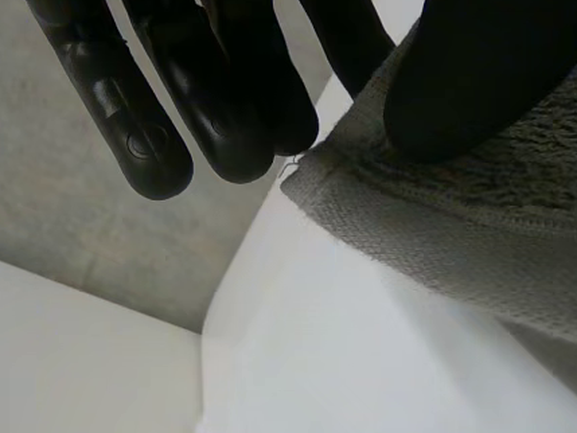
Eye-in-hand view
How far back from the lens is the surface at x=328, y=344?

11.8 inches

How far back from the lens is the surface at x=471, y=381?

7.5 inches

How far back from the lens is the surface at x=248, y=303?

18.7 inches

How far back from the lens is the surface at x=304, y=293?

14.3 inches

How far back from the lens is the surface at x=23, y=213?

21.4 inches

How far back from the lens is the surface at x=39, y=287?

21.2 inches

